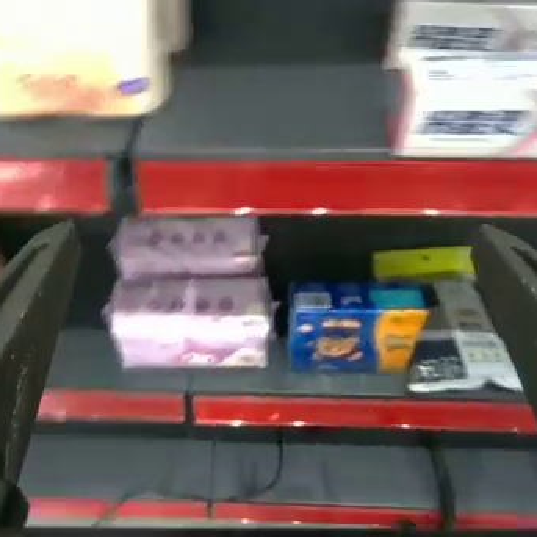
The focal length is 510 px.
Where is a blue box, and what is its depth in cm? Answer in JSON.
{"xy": [357, 320], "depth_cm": 60.8}
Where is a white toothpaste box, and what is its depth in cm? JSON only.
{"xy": [497, 105], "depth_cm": 33.4}
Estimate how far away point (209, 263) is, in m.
0.694
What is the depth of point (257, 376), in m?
0.686
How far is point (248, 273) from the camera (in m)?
0.701
